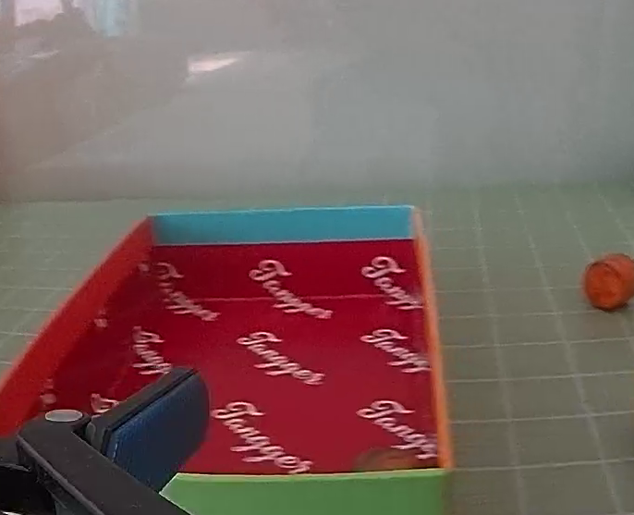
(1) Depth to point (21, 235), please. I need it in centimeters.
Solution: 56.7 centimeters.
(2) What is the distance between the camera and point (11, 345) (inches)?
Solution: 15.2 inches.
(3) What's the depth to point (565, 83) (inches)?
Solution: 22.2 inches.
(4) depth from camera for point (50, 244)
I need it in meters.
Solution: 0.542 meters.
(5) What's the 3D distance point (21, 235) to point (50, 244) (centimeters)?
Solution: 4.7 centimeters.
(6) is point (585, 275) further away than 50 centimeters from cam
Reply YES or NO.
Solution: NO.
